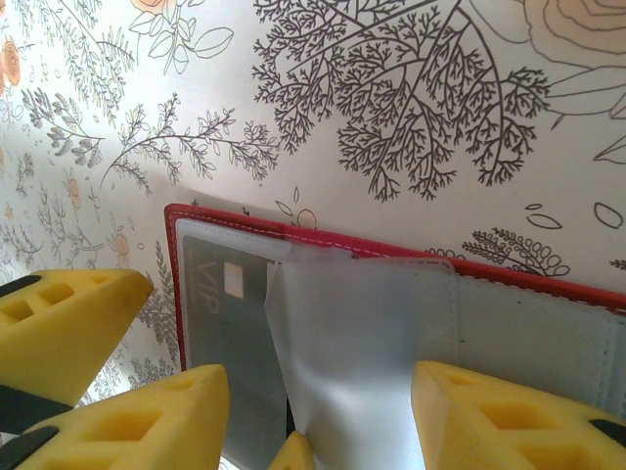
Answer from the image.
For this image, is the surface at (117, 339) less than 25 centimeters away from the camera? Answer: yes
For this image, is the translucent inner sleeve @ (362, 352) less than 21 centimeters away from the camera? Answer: yes
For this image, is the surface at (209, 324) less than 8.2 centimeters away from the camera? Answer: no
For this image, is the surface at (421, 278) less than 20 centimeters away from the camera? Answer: yes
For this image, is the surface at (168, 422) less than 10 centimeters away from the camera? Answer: yes
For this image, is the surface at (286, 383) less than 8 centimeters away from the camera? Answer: no
